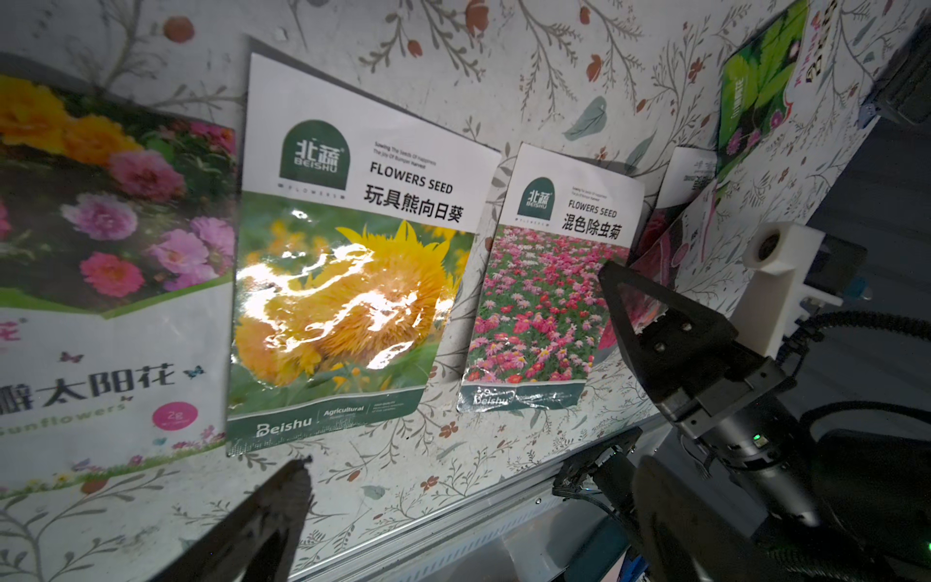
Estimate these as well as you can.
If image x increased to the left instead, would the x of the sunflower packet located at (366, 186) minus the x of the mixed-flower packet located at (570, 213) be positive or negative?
positive

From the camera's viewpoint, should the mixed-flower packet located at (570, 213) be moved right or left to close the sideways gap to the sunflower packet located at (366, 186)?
left

